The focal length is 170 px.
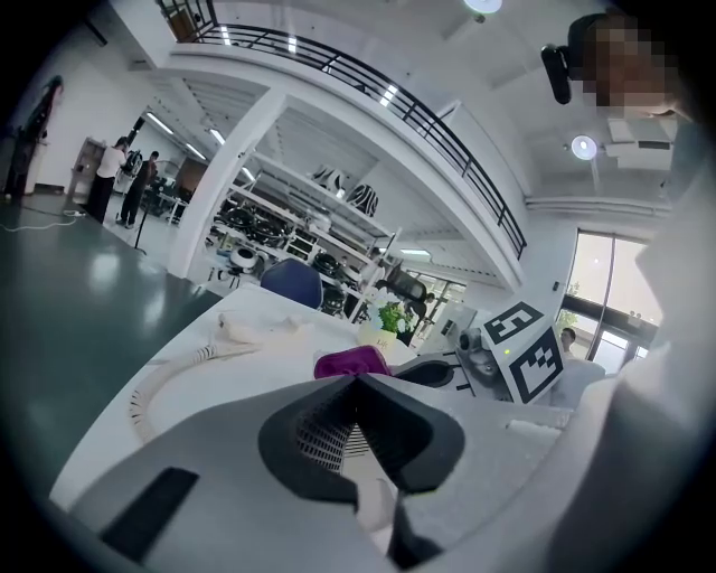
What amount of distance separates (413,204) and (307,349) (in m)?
3.238

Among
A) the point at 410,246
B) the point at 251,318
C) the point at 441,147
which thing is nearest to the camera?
the point at 251,318

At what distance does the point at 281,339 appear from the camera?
308 mm

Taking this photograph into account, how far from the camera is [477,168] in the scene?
221.0 cm

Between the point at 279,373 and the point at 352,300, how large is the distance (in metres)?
2.006

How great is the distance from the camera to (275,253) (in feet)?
5.697

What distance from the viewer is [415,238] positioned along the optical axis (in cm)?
397.9

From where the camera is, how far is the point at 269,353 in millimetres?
267

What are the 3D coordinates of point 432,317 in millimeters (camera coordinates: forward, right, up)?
(4357, 2099, -810)

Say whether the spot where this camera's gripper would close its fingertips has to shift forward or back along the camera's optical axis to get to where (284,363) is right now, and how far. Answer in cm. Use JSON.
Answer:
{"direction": "forward", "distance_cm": 15.6}

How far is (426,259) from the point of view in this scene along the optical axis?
444.9 centimetres

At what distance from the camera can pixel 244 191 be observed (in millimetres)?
1464

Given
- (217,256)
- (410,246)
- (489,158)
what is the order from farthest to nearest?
(410,246)
(489,158)
(217,256)

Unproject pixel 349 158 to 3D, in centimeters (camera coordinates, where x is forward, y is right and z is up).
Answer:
(245.8, -10.5, 220.5)

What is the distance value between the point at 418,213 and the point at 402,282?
238.4 centimetres

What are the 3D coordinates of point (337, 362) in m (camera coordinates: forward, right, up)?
(0.180, -0.021, -0.084)

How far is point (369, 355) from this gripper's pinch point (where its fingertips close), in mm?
77

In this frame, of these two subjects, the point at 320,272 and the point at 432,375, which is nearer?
the point at 432,375

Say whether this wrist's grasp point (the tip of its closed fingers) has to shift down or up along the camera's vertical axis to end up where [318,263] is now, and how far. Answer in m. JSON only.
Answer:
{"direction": "up", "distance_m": 0.343}

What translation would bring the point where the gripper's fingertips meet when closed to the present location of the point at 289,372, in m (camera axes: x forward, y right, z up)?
(0.140, -0.117, -0.085)

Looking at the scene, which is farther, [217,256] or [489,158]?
[489,158]

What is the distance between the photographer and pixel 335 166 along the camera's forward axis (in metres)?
2.903

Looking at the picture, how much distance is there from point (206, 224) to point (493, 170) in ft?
15.199

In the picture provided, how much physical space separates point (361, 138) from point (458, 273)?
406.8 centimetres

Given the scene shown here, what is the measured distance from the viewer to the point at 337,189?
72.07 inches

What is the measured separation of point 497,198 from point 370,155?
2.510 meters

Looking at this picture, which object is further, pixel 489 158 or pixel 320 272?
pixel 489 158
